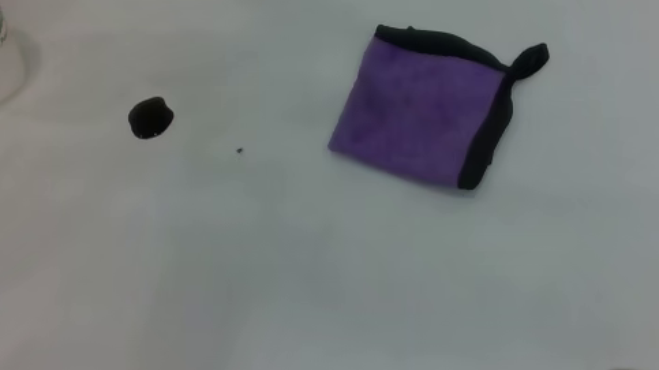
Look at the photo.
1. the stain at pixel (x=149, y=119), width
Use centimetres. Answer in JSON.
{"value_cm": 3.0}
